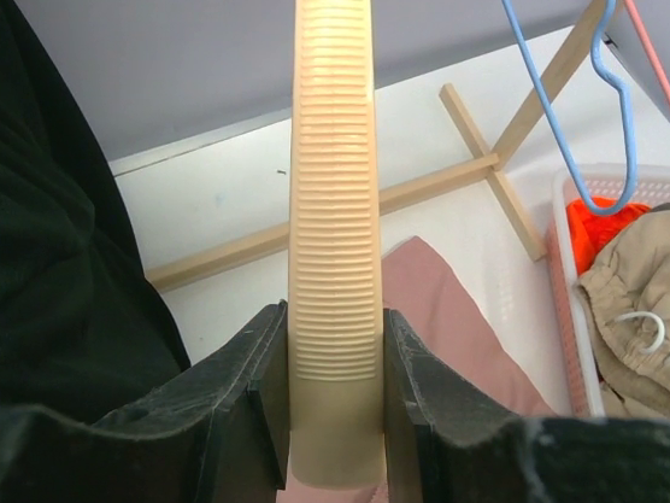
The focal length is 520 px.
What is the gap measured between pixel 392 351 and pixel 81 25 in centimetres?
50.4

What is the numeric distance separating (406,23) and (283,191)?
27.4 centimetres

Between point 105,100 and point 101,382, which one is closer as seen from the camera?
point 101,382

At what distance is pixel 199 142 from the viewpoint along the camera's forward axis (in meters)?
0.670

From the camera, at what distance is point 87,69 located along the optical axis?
0.534 metres

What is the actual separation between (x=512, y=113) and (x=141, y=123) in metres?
0.501

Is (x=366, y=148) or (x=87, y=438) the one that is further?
(x=366, y=148)

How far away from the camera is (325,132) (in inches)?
4.74

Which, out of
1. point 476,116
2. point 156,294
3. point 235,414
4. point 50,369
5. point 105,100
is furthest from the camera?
point 476,116

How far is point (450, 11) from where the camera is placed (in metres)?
0.695

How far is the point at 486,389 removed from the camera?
0.573 meters

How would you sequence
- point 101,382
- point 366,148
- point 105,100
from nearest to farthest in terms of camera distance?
point 366,148, point 101,382, point 105,100

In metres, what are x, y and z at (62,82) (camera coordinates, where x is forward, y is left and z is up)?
(0.424, 0.217, 0.134)

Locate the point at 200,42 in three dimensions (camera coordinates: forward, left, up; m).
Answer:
(0.566, 0.143, 0.223)

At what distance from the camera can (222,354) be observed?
104 mm

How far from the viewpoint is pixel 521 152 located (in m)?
0.718

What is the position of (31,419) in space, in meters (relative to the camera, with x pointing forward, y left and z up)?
(0.035, 0.020, -0.011)

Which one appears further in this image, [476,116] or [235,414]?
[476,116]

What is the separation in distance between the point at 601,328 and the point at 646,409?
0.086m

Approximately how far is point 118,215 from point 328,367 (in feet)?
1.393

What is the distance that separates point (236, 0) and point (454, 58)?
1.286 feet

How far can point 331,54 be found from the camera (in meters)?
0.121

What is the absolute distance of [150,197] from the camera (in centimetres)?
63.0
